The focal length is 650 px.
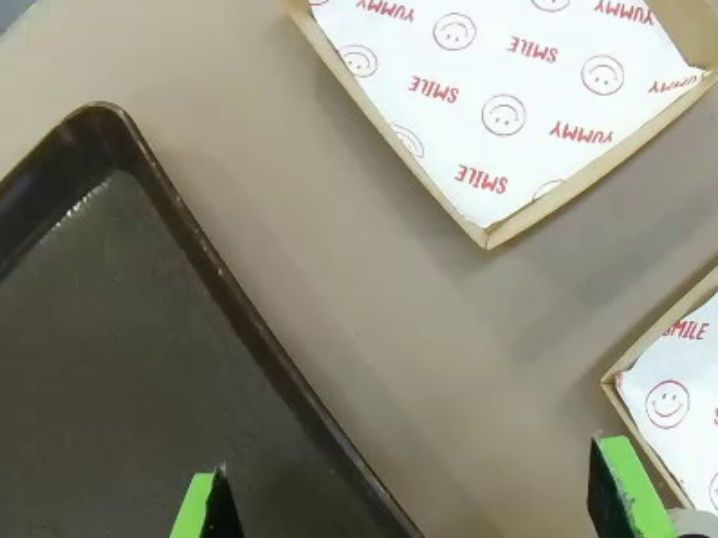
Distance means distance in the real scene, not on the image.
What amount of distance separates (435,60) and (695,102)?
0.359ft

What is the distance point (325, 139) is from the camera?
264mm

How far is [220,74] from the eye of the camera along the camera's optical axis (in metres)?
0.278

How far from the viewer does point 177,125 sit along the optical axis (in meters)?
0.279

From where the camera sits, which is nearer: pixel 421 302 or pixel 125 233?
pixel 421 302

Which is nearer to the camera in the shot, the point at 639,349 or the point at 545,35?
the point at 639,349

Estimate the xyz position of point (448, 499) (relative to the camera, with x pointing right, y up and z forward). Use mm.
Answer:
(32, -87, 235)

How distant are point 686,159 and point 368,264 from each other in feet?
0.438

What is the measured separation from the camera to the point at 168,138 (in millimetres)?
279

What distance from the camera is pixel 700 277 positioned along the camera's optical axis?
0.744 ft

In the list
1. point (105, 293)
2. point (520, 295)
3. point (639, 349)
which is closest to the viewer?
point (639, 349)

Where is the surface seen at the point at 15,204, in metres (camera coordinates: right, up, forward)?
(-0.161, 0.029, 0.275)

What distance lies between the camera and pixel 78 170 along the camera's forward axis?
27.9 centimetres

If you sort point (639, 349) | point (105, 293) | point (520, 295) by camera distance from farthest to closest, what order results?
1. point (105, 293)
2. point (520, 295)
3. point (639, 349)

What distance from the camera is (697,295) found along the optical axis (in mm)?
210

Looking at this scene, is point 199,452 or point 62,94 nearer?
point 199,452

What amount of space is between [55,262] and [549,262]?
0.216 m

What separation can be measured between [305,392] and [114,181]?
13.0cm

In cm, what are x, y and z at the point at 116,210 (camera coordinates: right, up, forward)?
(-10.8, 2.5, 27.6)

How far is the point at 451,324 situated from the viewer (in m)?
0.244

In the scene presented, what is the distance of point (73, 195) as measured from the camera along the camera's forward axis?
0.924 ft

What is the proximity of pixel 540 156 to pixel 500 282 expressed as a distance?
0.171 feet

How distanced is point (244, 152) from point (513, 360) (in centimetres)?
13.8
